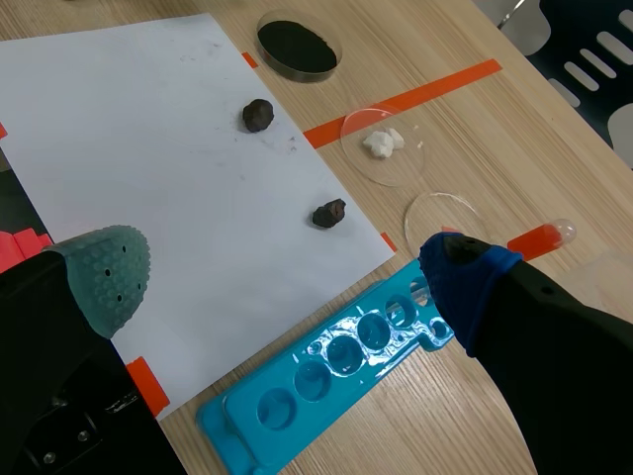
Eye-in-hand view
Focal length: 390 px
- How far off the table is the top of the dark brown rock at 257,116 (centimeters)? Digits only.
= 2.1
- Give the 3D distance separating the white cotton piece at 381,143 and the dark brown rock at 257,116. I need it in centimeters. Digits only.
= 11.7
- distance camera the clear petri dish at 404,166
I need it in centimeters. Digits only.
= 38.0
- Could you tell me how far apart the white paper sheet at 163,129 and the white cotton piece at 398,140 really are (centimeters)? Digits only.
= 21.2
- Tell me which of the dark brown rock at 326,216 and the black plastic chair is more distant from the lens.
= black plastic chair
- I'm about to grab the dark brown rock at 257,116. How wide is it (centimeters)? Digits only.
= 2.6
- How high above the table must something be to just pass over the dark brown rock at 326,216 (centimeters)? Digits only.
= 2.1
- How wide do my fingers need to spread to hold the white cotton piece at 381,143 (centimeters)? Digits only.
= 2.6
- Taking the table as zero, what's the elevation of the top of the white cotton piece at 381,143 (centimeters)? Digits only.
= 1.7
